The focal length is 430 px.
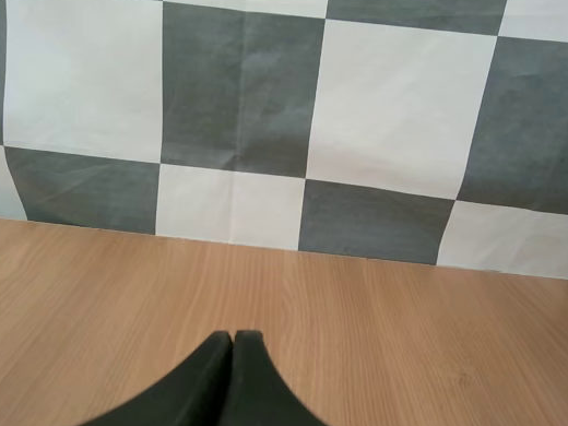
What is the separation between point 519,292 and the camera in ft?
1.45

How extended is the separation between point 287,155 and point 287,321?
176mm

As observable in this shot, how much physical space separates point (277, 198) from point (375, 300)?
149mm

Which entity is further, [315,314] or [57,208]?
[57,208]

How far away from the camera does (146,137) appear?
0.45 m

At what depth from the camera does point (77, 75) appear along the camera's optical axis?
431 millimetres

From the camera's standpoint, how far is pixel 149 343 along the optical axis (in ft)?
1.04

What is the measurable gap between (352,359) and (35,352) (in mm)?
235

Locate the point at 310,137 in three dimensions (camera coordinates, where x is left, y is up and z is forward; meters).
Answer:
(-0.027, 0.077, 0.438)

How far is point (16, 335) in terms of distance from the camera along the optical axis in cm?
30.8

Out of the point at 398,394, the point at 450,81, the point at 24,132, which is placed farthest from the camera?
the point at 24,132

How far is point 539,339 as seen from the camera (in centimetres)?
37.8

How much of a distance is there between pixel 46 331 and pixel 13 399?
6.3cm

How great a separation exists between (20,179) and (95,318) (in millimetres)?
216

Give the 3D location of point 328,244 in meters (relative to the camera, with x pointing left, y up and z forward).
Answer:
(-0.049, -0.035, 0.471)

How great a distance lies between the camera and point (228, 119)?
0.44m

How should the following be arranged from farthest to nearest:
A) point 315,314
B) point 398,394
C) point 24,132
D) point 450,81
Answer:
point 24,132 > point 450,81 > point 315,314 > point 398,394

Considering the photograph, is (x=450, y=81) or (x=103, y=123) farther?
(x=103, y=123)

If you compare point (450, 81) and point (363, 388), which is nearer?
point (363, 388)

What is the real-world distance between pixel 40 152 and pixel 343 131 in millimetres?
318

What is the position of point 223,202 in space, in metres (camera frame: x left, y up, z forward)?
(0.066, 0.011, 0.463)

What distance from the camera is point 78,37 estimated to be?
42.1 centimetres

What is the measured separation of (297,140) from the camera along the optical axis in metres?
0.44
